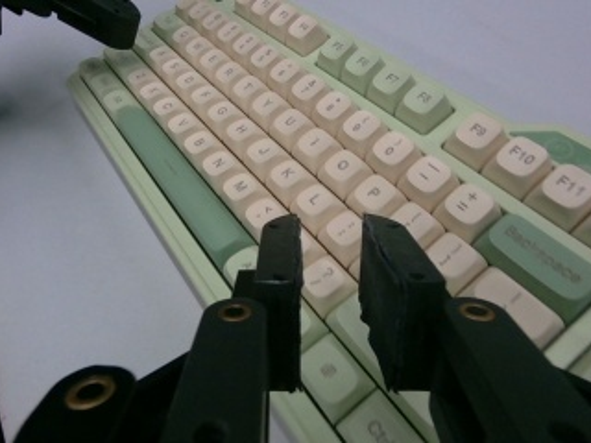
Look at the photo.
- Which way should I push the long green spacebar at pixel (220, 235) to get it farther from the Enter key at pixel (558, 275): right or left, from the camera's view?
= left
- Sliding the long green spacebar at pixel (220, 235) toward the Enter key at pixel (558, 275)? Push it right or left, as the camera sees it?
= right
